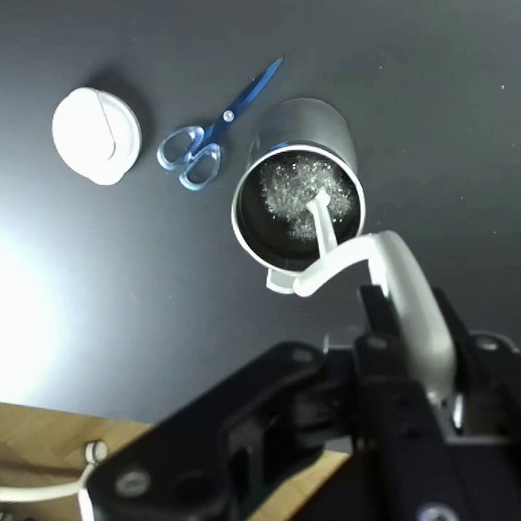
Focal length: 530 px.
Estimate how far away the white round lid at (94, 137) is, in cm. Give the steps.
Actual size ≈ 8.8 cm
Opposite edges: (76, 171), (116, 97)
Size in pixels = √((116 − 76)² + (171 − 97)²) = 84 px
Depth = focal length × actual size ÷ size in pixels = 530 × 8.8 ÷ 84 = 55.5 cm
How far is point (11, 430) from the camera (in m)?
1.633
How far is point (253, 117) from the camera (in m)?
0.537
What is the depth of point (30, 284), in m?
0.623
